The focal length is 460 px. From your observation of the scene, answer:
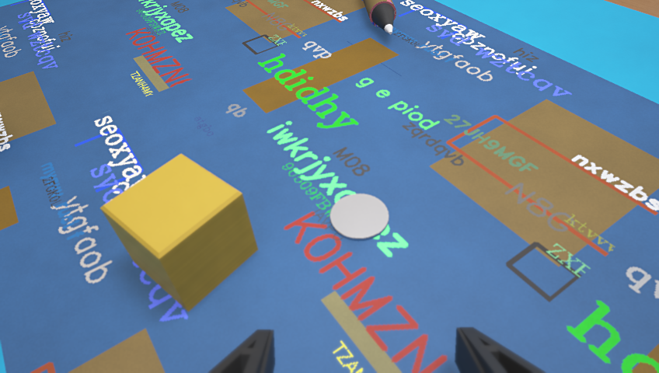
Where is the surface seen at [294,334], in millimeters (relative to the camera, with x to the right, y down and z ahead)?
(-12, 50, 155)

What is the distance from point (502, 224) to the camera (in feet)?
0.598

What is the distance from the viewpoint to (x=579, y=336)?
149 mm

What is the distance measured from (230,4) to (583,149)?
0.257 meters

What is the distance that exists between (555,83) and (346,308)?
0.174 meters

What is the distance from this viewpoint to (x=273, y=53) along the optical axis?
11.25 inches

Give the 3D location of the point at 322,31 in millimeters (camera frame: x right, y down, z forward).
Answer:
(-4, -102, 302)

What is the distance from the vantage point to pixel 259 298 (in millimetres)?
165

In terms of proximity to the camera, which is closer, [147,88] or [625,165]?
[625,165]

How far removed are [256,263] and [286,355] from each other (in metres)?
0.039

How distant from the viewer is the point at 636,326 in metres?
0.150

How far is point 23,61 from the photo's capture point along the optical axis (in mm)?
297

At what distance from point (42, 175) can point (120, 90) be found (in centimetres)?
7.1

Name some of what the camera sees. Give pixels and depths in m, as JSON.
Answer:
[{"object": "coin", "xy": [359, 217], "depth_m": 0.186}, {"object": "block", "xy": [183, 228], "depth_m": 0.145}]

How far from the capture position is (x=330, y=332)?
6.09 inches

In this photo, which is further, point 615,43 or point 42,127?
point 615,43

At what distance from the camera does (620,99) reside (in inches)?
9.18

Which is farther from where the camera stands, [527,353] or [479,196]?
[479,196]
